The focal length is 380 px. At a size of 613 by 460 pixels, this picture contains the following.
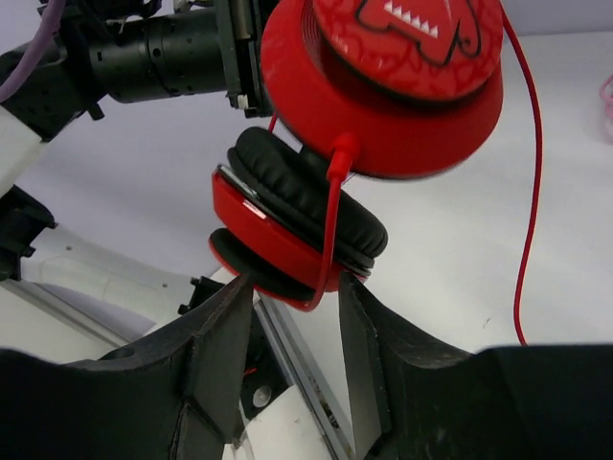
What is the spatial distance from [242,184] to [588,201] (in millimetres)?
443

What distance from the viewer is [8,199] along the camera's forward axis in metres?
0.425

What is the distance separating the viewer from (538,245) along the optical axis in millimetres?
428

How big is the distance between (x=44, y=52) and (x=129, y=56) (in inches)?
2.51

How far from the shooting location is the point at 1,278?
16.47 inches

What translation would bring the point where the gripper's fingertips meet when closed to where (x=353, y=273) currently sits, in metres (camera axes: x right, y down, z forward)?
(0.024, -0.002, 0.007)

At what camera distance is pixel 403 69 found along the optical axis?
0.105 m

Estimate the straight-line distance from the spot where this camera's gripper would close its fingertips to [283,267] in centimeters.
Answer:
0.7

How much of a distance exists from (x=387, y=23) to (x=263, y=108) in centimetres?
16.5

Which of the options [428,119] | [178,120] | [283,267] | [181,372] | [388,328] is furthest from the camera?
[178,120]

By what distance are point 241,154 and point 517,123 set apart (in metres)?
0.576

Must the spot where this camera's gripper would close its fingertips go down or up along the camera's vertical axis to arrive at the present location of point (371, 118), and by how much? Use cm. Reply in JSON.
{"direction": "up", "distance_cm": 5.3}

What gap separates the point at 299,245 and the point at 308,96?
0.055 m

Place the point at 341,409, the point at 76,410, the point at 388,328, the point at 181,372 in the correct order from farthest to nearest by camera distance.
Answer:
the point at 341,409 → the point at 388,328 → the point at 181,372 → the point at 76,410

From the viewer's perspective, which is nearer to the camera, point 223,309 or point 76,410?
point 76,410

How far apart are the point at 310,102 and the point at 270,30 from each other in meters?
0.030

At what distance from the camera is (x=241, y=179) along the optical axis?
0.154 m

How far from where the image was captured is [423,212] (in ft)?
1.894

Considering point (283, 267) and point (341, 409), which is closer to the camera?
point (283, 267)

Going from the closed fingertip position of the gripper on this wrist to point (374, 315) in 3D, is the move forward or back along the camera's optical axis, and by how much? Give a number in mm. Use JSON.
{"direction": "back", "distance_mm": 51}

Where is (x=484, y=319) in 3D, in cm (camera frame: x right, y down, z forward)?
(19.0, 9.4, 40.7)

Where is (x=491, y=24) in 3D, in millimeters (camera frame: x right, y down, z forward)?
(57, -65, 116)

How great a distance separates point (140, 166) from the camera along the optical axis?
0.683m

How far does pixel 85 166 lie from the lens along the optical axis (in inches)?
25.62

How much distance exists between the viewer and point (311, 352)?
52.0 cm

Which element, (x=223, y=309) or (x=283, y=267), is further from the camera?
(x=283, y=267)

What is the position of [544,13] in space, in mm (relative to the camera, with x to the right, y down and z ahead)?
(433, -401, 686)
